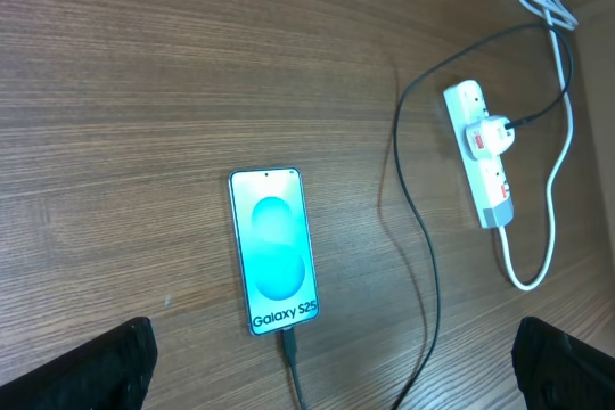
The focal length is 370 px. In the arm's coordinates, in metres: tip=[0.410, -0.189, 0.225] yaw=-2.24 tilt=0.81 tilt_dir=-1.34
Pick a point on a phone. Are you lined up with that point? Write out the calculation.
Phone: pixel (267, 191)
Where the gripper would land if lowered straight down: (171, 283)
Gap right in the image ≈ 0.074 m
Gap up in the image ≈ 0.081 m
Image right, in the arm's axes = (cos(yaw), sin(yaw)) = (cos(-2.24), sin(-2.24)) = (-0.620, -0.784)
Image up, in the arm's axes = (-sin(yaw), cos(yaw)) = (0.784, -0.620)
Move = gap right × image right + gap up × image up = 0.074 × (-0.620, -0.784) + 0.081 × (0.784, -0.620) = (0.018, -0.108) m
New position = tip + move = (0.410, -0.189) + (0.018, -0.108) = (0.428, -0.297) m
Distance to move = √(0.018² + (-0.108)²) = 0.109 m
Lined up (within 0.02 m)? 0.109 ≥ 0.02, so no
